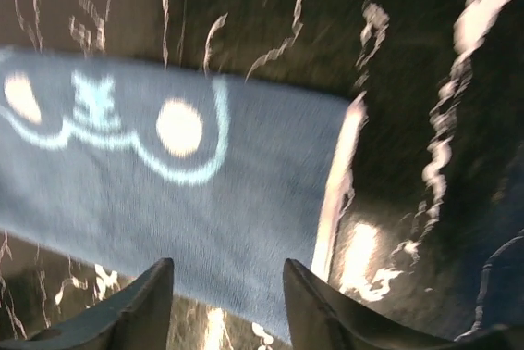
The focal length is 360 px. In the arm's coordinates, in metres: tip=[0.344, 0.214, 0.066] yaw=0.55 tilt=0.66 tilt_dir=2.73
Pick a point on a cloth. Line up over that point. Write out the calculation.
Cloth: at (122, 165)
Spot straight below the gripper: (259, 236)
Error right in the image ≈ -0.080 m
Error up in the image ≈ 0.030 m
Image right, in the arm's axes = (cos(yaw), sin(yaw)) = (cos(0.55), sin(0.55)) = (0.853, 0.523)
Image up, in the arm's axes = (-sin(yaw), cos(yaw)) = (-0.523, 0.853)
Move = error right * image right + error up * image up = -0.080 * (0.853, 0.523) + 0.030 * (-0.523, 0.853) = (-0.084, -0.016) m
Target = tip + move = (0.344, 0.214) + (-0.084, -0.016) = (0.260, 0.198) m
Distance to move = sqrt((-0.084)^2 + (-0.016)^2) = 0.086 m
Lined up before the move (within 0.02 m)? 0.086 >= 0.02, so no
